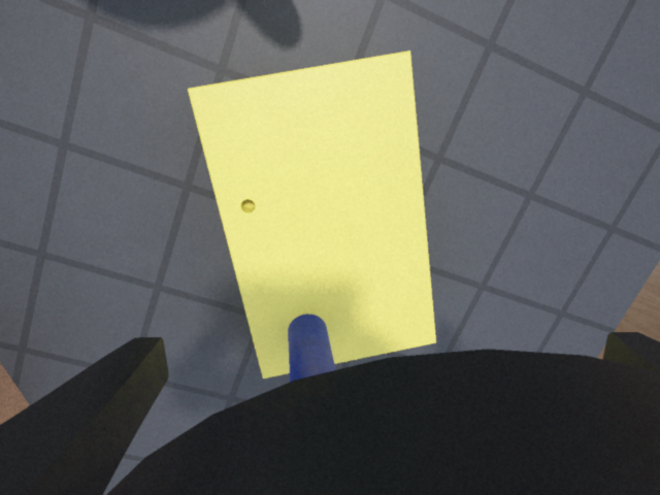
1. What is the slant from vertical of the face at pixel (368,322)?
90 degrees.
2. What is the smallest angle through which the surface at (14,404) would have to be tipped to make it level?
90 degrees.
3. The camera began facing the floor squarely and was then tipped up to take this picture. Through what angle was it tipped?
20 degrees.
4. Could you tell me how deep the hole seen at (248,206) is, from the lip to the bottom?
0.9 centimetres.
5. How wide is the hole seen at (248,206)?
0.6 centimetres.
